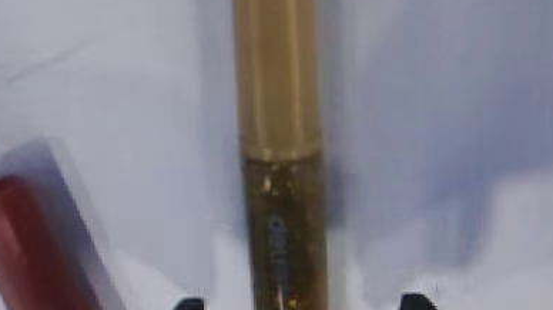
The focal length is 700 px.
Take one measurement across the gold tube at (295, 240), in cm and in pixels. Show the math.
True size ≈ 1.3 cm
Edges: (250, 243), (324, 239)
Size in the image = √((324 - 250)² + (243 - 239)²) = 74 px
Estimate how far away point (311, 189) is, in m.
0.115
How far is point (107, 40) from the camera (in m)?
0.118
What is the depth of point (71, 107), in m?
0.124
